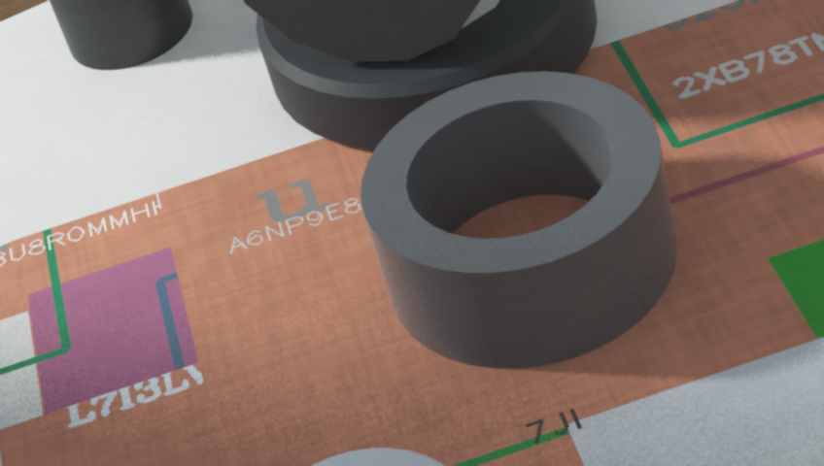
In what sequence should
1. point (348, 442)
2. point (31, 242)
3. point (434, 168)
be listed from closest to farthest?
point (348, 442)
point (434, 168)
point (31, 242)

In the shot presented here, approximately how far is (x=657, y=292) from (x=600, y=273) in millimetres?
38

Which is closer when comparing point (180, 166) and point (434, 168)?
point (434, 168)

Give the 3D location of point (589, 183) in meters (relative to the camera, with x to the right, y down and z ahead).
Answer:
(0.068, -0.019, 0.749)

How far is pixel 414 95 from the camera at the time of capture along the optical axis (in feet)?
2.557

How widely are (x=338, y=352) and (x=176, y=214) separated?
11.9cm

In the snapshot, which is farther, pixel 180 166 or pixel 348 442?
pixel 180 166

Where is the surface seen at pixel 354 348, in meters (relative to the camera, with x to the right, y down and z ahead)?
(-0.021, 0.043, 0.725)

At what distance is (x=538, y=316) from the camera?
681 millimetres

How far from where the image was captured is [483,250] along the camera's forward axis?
2.220 ft

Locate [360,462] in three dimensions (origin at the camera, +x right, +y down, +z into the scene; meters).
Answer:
(-0.014, 0.065, 0.551)

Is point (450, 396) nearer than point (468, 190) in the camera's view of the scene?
Yes

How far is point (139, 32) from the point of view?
0.883 m

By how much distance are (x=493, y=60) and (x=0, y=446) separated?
243mm

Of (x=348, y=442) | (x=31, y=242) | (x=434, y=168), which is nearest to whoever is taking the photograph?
(x=348, y=442)

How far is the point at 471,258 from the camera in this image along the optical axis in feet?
2.215

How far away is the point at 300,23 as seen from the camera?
0.783 m

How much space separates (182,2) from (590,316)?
30.3 cm

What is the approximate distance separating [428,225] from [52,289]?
179mm

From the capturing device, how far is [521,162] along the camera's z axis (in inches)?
29.72

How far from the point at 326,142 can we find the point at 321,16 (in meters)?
0.064

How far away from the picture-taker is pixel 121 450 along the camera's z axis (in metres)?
0.711

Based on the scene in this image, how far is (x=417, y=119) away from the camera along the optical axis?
0.739 metres
